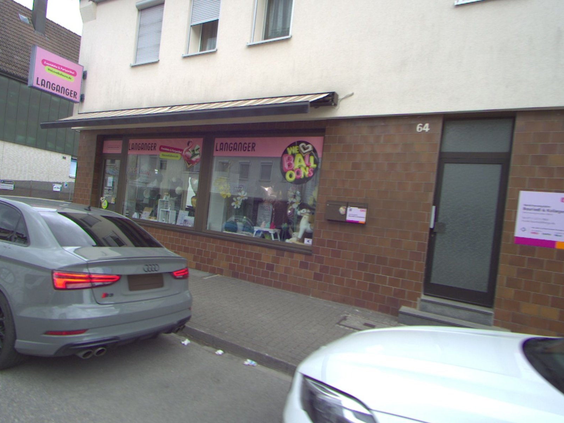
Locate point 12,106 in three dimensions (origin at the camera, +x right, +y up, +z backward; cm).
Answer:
(-1443, 538, -1798)

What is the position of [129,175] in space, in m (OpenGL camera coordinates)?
(-4.12, 0.94, -9.22)

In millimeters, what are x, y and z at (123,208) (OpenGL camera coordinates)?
(-4233, 87, -9056)

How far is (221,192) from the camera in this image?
7.99 metres

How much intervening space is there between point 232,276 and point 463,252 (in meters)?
4.18

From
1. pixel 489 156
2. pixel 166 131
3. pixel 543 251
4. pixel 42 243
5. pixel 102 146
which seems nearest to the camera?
pixel 42 243

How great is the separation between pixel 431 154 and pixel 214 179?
4.73 metres

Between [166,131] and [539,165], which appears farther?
[166,131]

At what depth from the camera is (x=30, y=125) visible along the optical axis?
61.7 ft

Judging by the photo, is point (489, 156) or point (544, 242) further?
point (489, 156)

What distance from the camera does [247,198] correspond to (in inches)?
309

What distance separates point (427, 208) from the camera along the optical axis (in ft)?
18.0

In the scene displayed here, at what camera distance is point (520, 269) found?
489 centimetres

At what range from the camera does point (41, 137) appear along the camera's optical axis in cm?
1932

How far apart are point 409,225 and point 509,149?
171cm

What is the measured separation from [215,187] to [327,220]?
10.5ft

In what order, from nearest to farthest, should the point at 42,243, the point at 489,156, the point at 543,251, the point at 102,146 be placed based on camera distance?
1. the point at 42,243
2. the point at 543,251
3. the point at 489,156
4. the point at 102,146

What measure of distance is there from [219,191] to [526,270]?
19.3 feet

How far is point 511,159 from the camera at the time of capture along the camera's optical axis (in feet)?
17.0

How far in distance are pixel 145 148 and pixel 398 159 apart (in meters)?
6.14

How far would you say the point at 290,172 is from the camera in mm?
6788

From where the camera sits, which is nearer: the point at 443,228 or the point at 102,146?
the point at 443,228

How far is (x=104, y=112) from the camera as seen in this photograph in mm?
9218
